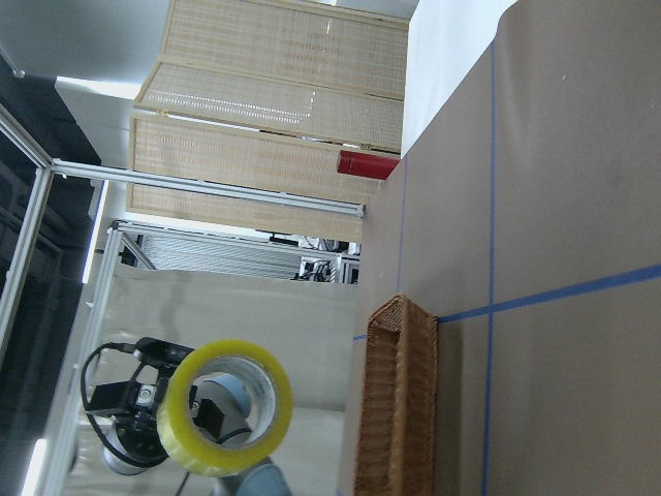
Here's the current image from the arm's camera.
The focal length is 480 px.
between the point at [245, 79] and the point at [660, 208] which is further from camera The point at [245, 79].
What depth would a depth sensor at the camera report for the point at [477, 157]? Answer in centimeters. 70.8 centimeters.
Going by depth from the camera, is the point at [536, 189] the nearer one relative to the point at [212, 96]? Reply YES or NO. YES.
Roughly how far is the point at [212, 96] from the point at [493, 198] in the actual scene? Answer in centimeters. 156.7 centimeters.
How far back from the lens is the point at [493, 198]? Answer in centimeters. 64.4 centimeters.
Please tell me the depth of the point at [494, 252] as seen from the camera. Answer in centimeters. 62.1 centimeters.
